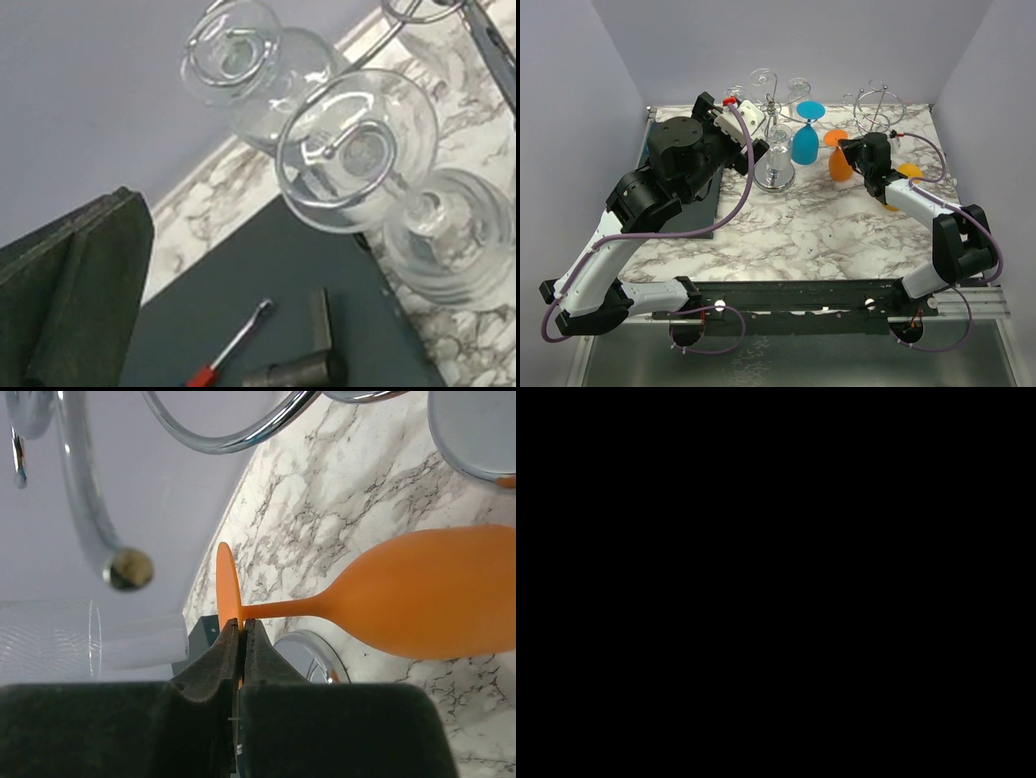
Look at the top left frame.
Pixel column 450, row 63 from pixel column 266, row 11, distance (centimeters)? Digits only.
39

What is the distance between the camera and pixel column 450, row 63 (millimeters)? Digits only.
724

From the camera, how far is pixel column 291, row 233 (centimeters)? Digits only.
70

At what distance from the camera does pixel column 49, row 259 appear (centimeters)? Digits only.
12

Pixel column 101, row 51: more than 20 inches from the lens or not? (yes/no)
Yes.

